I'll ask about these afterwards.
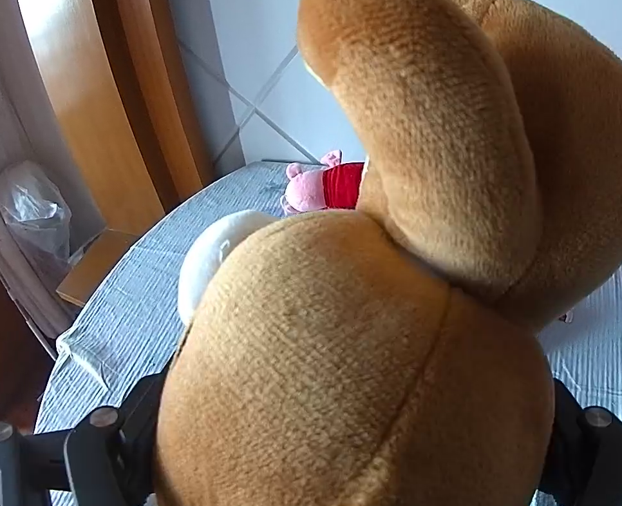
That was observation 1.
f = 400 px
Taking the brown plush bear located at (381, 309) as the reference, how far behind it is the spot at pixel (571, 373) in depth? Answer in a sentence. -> The spot at pixel (571, 373) sits deeper in the scene than the brown plush bear located at (381, 309), by 38.1 cm.
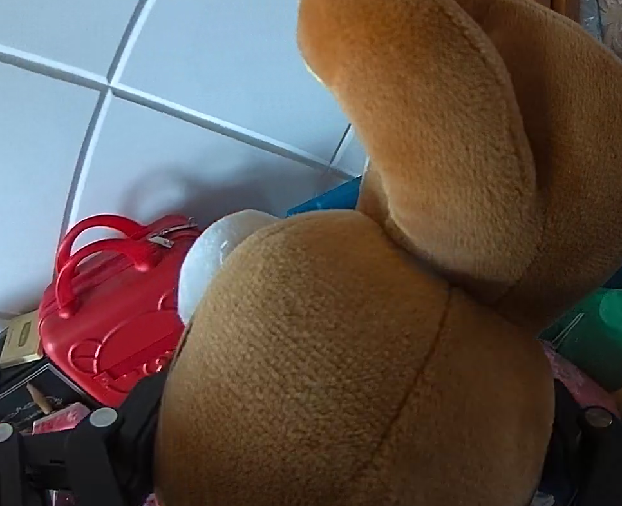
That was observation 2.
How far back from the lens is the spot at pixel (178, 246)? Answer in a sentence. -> The picture puts the spot at pixel (178, 246) at a depth of 50.4 cm.
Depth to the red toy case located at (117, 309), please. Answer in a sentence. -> The distance from the camera to the red toy case located at (117, 309) is 47.3 cm.
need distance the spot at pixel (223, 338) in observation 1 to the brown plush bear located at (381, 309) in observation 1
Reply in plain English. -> Straight-line distance, the spot at pixel (223, 338) in observation 1 to the brown plush bear located at (381, 309) in observation 1: 2.7 cm.
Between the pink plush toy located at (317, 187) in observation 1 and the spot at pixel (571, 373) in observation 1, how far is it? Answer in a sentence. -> The direct distance between the spot at pixel (571, 373) in observation 1 and the pink plush toy located at (317, 187) in observation 1 works out to 52.0 cm.
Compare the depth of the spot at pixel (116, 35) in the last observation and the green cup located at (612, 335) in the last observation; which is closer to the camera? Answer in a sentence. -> Between the green cup located at (612, 335) in the last observation and the spot at pixel (116, 35) in the last observation, the nearer to the camera turns out to be the green cup located at (612, 335) in the last observation.
